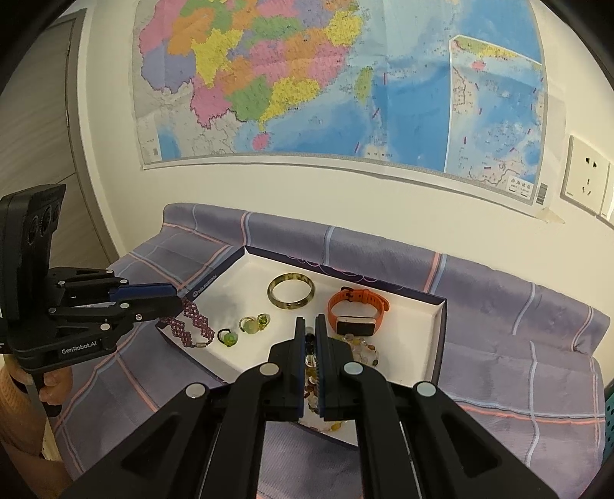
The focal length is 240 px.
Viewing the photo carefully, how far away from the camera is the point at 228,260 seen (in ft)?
1.104

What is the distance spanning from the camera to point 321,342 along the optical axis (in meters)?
0.098

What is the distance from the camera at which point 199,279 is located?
0.345 metres

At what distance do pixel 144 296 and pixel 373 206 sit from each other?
299 mm

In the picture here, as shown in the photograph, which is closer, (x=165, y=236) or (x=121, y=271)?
(x=121, y=271)

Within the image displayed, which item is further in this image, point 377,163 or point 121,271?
point 121,271

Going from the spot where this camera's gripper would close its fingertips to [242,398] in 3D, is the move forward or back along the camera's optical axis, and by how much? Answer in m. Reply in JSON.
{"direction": "back", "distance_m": 0.068}

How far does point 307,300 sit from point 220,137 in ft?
1.105

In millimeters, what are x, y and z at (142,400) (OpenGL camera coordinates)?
(-187, -151, -183)

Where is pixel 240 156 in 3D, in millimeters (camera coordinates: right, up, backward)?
(-121, 195, -378)

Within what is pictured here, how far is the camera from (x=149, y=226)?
2.440 ft

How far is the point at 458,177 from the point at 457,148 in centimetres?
3.7

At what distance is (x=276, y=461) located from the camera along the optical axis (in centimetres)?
14.9

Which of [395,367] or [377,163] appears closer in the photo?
[395,367]

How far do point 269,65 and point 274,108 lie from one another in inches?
2.89

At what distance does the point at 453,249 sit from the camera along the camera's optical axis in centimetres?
28.7

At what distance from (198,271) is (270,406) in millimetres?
343

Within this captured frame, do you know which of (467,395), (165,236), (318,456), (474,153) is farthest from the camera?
(165,236)

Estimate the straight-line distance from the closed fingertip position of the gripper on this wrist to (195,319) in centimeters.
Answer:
11.8

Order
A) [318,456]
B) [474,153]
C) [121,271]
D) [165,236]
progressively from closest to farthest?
[318,456] → [474,153] → [121,271] → [165,236]

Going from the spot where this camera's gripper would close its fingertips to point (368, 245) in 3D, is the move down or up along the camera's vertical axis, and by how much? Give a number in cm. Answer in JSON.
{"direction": "up", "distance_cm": 6.7}

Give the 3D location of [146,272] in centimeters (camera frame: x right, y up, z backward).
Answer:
(-29.8, -1.2, -35.8)

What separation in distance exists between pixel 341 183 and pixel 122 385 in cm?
40.4

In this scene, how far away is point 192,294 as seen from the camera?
11.12 inches

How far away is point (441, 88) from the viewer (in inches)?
7.13

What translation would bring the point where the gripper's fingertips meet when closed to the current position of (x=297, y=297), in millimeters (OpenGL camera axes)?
(-15, -5, -174)

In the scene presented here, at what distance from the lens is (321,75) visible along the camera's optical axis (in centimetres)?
23.6
